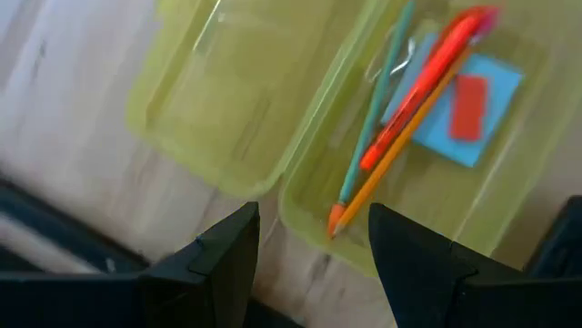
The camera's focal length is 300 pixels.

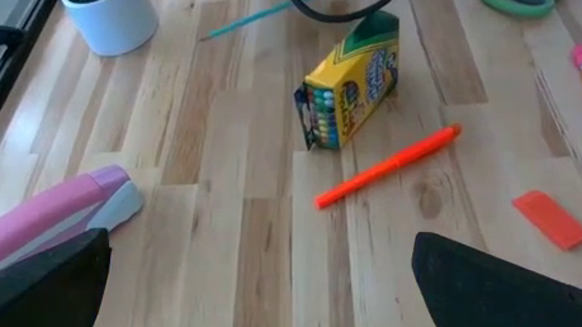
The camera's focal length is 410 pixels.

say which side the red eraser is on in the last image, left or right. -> right
